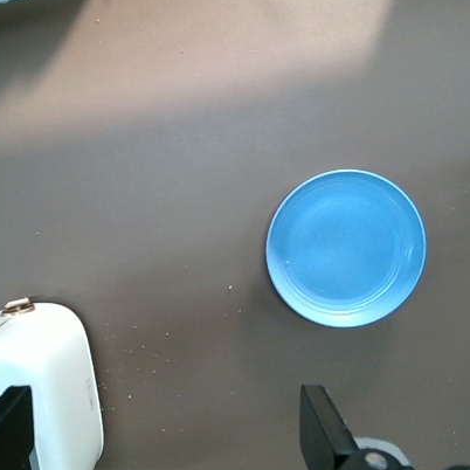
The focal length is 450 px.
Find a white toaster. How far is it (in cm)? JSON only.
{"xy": [33, 346], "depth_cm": 45.0}
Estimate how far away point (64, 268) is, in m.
0.59
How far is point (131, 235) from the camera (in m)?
0.58
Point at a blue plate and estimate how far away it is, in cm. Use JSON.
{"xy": [345, 242], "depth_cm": 57.7}
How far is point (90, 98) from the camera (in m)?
0.57
